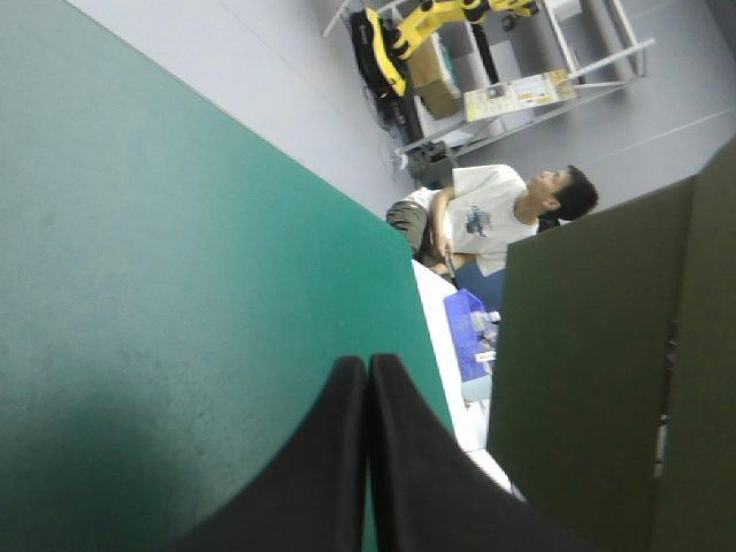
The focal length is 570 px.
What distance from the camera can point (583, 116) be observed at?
3.483m

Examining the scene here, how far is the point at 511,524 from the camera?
62mm

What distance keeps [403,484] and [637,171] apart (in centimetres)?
369.5

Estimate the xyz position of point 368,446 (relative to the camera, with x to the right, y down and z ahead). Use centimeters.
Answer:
(0.1, 3.6, 10.3)

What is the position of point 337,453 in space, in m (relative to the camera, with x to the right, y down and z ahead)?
(-0.004, 0.029, 0.080)

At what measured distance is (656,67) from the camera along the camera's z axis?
3.359 m

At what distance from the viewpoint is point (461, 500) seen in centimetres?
6.8

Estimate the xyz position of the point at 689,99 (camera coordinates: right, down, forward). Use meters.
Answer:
(1.866, -0.850, 3.291)

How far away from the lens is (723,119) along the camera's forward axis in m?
3.227

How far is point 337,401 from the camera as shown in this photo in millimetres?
95

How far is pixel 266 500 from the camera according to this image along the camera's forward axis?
68 millimetres

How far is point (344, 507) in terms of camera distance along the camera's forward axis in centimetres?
6.7

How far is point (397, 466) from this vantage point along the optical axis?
77 mm

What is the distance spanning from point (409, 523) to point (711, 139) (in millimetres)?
3788

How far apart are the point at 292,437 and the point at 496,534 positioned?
0.115 feet
